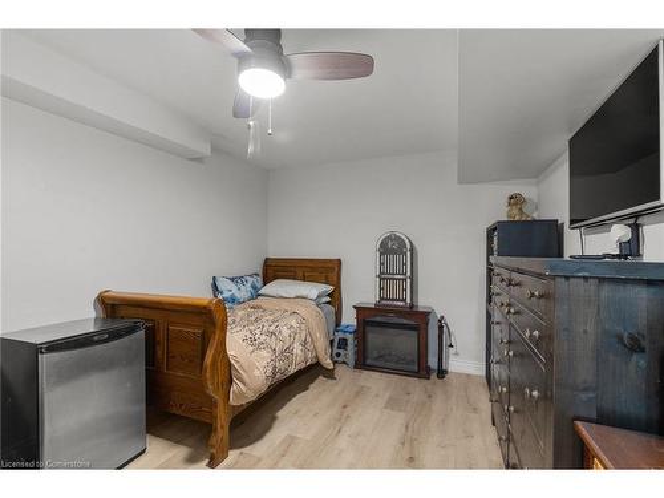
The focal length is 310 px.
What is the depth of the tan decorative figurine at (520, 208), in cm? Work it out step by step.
Endpoints: (518, 192), (518, 220)
Real size ≈ 25.8 cm
Apparent size = 220 - 192 = 28 px
Depth = focal length × real size / apparent size = 310 × 25.8 / 28 = 285.6 cm
